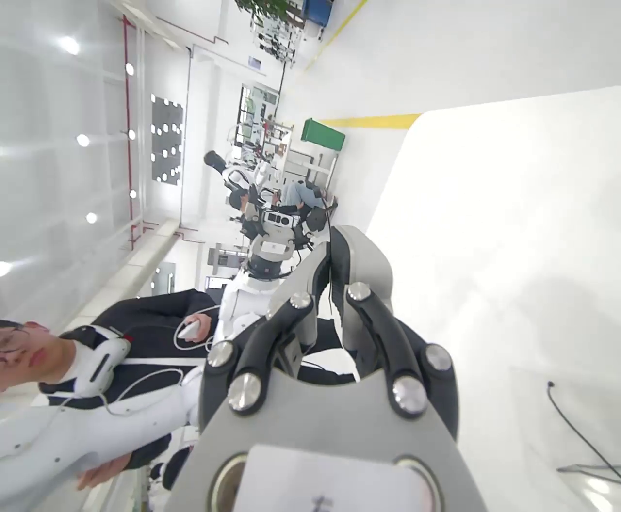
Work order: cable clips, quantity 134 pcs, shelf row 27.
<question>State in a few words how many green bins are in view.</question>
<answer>Just one green bin.</answer>
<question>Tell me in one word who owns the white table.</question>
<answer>Unknown.</answer>
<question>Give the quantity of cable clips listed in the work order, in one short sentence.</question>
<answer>The work order lists 134 pcs of cable clips.</answer>
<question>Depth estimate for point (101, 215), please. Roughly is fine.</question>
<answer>Close to 4.5 m.</answer>
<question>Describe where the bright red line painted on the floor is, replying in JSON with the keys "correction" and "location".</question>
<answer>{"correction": "the line painted on the floor is yellow, not red", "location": "on the grey floor beyond the white table"}</answer>
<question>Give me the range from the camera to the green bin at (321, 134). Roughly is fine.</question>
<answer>The depth is 2.4 m.</answer>
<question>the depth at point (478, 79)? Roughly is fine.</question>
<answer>Looks like 1.1 m.</answer>
